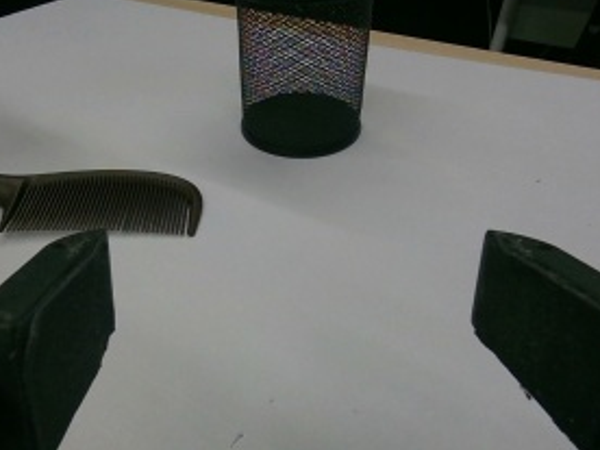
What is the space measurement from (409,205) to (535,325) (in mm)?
189

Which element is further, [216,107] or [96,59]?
[96,59]

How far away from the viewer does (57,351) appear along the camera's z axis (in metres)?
0.07

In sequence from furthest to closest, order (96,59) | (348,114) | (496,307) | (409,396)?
(96,59) → (348,114) → (409,396) → (496,307)

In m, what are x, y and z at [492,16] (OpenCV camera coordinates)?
(0.638, -0.700, 1.650)

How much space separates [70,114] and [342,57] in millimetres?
212

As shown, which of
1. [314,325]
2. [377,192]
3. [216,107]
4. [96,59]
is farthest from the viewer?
[96,59]

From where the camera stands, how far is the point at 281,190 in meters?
0.28

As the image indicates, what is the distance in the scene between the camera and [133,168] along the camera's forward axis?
29.2 cm

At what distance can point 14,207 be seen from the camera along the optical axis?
0.803ft

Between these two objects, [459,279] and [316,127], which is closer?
[459,279]

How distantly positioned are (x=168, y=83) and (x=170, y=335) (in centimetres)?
25.9

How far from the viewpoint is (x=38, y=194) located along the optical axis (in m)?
0.25

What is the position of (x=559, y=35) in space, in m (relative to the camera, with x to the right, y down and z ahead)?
(0.778, -0.571, 1.507)

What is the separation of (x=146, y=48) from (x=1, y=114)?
15.7 cm

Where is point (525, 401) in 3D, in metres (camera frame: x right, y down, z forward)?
(0.082, 0.065, 0.183)

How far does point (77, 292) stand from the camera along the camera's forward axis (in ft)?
0.24

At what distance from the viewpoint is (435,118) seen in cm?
34.6

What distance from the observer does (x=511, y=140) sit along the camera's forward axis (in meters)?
0.33

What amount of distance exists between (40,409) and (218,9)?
0.62 metres

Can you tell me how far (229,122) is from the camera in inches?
13.30

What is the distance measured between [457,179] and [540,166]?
55 millimetres
